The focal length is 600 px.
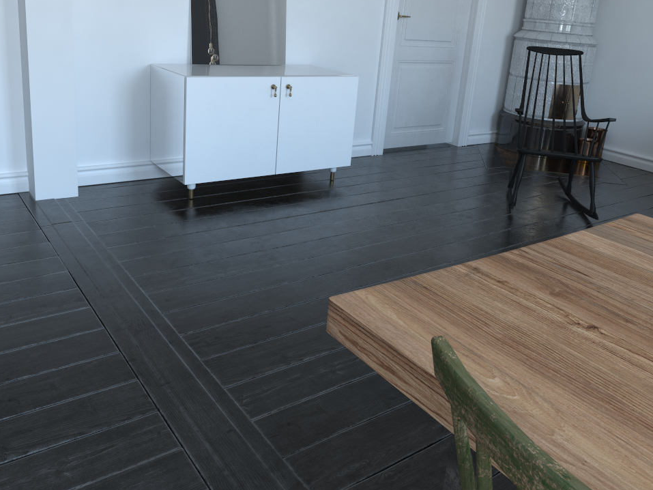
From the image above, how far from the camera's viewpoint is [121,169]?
147 inches

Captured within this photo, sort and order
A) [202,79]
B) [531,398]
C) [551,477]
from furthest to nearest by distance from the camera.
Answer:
[202,79], [531,398], [551,477]

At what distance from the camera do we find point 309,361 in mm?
2123

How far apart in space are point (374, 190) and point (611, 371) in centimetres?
318

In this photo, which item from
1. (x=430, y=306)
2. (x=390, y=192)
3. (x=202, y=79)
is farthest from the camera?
(x=390, y=192)

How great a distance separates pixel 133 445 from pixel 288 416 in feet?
1.44

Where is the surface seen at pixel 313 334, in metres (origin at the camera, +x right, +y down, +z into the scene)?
(-0.05, 0.33, 2.29)

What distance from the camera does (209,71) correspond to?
23.8ft

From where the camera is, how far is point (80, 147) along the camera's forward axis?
139 inches

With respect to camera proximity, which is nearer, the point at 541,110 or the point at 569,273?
the point at 569,273

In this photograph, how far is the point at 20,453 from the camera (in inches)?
64.5

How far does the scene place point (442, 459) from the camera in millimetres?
1742

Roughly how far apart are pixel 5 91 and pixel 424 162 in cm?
301

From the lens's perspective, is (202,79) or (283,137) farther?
(283,137)

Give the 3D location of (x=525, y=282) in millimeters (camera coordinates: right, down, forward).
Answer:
(371, 70, 1138)

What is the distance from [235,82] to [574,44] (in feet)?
10.5

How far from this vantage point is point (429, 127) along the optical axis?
17.4ft

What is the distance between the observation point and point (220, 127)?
340cm

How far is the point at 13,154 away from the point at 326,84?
186 centimetres

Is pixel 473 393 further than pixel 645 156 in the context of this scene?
No

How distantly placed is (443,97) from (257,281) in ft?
10.8

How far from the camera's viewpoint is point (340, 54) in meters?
4.37

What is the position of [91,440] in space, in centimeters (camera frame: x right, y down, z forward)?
(-63, 52, 170)
